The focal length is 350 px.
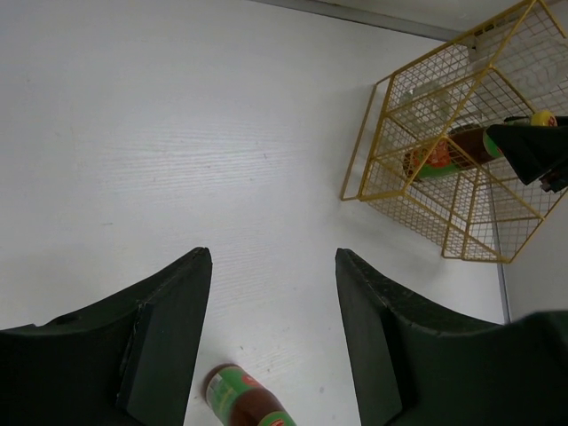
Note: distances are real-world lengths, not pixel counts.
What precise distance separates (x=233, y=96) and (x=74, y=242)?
24.7 centimetres

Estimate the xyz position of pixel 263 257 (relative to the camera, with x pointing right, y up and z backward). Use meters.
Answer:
(-0.030, -0.051, -0.444)

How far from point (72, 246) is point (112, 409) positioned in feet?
1.048

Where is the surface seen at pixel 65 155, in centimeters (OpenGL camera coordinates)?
(-21.8, 6.1, -33.9)

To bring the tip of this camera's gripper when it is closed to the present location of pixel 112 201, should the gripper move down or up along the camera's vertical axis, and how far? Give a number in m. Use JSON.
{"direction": "up", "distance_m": 0.033}

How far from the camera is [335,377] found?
0.491 metres

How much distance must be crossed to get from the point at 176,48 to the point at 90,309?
396mm

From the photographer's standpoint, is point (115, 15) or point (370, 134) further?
point (370, 134)

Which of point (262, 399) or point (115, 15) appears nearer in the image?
point (262, 399)

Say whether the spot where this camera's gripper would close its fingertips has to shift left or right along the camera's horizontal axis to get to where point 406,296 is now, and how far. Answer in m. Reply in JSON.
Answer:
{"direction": "right", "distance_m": 0.037}

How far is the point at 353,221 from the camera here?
524mm

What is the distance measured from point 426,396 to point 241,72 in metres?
0.448

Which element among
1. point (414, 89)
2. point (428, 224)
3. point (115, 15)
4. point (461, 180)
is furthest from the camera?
point (461, 180)

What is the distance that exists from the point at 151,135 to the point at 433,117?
38.7cm

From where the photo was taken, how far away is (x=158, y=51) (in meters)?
0.391

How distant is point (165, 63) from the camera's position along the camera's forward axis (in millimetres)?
395

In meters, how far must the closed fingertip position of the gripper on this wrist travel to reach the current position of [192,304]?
0.043

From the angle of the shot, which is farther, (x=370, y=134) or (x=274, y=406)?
(x=370, y=134)

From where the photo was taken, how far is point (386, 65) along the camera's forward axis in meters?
0.581

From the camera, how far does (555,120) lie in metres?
0.375

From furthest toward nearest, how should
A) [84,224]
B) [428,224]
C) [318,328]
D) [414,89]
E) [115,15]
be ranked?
[428,224] > [414,89] > [318,328] > [115,15] > [84,224]

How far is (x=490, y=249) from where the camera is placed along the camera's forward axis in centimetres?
55.6

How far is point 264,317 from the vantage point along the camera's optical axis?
44.0cm

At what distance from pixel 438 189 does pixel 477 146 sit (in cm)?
20.2

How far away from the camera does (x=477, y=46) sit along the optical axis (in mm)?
710

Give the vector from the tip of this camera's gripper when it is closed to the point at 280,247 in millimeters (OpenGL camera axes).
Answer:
(-2, -22, -308)

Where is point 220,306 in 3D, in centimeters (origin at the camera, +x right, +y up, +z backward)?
(-7.8, -10.5, -41.2)
